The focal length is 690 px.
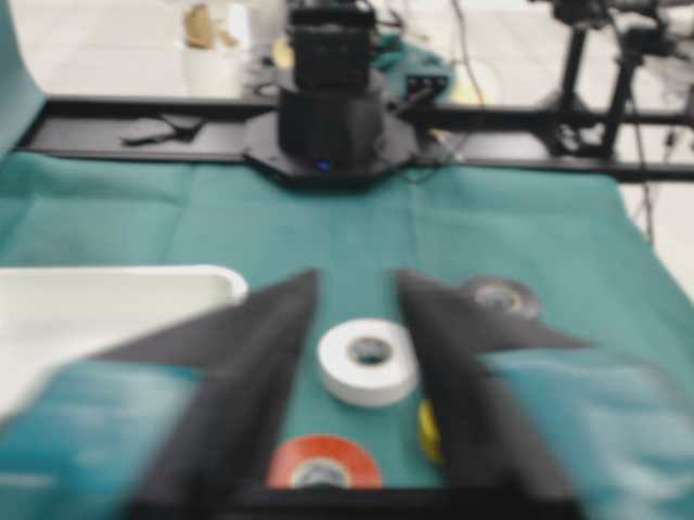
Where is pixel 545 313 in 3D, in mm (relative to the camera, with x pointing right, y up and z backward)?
(37, -10, -122)

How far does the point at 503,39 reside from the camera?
4.304 metres

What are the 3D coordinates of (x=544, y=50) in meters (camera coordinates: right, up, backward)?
(1.256, 1.232, -4.142)

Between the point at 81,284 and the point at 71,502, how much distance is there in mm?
503

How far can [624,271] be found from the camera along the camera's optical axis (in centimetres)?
67.0

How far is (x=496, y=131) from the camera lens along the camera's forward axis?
951 millimetres

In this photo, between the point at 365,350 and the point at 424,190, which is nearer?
the point at 365,350

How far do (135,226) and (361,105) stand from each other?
294 millimetres

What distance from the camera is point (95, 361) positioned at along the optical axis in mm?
99

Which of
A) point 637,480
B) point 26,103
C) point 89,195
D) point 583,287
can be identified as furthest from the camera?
point 26,103

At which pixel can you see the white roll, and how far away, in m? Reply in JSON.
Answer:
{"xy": [368, 362], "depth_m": 0.537}

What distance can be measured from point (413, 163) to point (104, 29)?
3981 millimetres

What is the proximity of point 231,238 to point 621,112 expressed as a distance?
0.534 m

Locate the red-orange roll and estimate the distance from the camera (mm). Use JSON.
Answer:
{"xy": [323, 466], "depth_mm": 436}

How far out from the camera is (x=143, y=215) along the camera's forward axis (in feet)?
2.432

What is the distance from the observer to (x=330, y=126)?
0.809 m

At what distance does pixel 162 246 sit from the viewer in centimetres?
68.6

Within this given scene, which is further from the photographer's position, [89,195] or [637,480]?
[89,195]

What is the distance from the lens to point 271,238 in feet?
2.292
